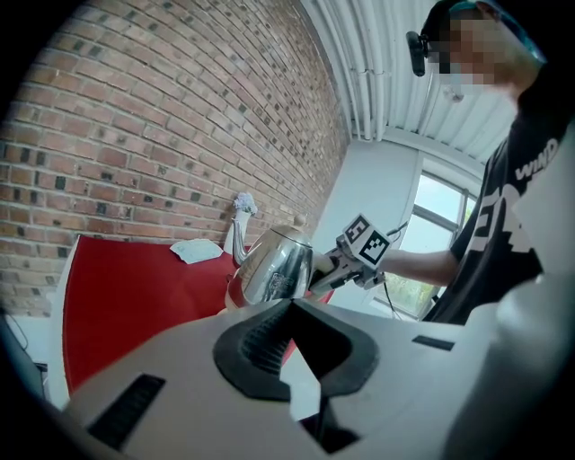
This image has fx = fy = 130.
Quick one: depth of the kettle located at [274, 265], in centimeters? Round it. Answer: 22 centimeters
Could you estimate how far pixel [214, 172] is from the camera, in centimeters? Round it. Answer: 55 centimeters
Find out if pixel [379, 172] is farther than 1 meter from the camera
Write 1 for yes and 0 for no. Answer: 1
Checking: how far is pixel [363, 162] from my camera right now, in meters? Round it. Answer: 1.77 meters
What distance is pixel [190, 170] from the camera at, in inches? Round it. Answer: 18 inches
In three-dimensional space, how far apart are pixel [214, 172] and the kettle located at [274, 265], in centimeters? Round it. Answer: 57 centimeters
